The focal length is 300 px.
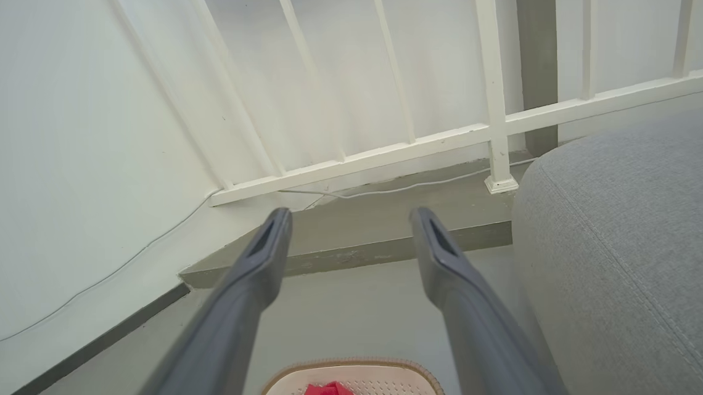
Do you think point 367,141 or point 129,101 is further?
point 367,141

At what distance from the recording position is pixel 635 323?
0.238 m

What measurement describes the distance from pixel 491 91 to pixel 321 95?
15.74 inches

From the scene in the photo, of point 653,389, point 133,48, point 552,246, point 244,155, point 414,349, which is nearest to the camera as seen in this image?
point 653,389

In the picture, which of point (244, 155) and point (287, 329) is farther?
point (244, 155)

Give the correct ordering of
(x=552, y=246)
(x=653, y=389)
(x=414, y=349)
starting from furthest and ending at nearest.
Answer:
1. (x=414, y=349)
2. (x=552, y=246)
3. (x=653, y=389)

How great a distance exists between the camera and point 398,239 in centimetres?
77.3

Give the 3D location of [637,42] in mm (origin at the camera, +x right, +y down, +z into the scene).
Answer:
(657, -356, 674)

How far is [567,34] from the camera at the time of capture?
775 mm

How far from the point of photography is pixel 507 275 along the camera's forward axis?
662 millimetres

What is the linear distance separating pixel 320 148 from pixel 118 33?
2.119 feet

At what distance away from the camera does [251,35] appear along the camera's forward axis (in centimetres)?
89.6

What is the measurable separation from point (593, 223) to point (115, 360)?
3.722ft

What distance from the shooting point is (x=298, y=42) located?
2.223 ft

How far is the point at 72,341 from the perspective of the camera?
823 mm

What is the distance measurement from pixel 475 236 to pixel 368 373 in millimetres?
420

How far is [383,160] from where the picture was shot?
804 millimetres

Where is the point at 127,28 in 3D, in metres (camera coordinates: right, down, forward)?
(-0.568, -0.429, 0.715)

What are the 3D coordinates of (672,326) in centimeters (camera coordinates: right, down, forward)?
(23.2, 9.3, 21.5)

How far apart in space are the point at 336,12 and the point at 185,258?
0.887 meters

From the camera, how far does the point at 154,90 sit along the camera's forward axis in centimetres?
78.6

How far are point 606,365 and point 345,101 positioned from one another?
0.889m
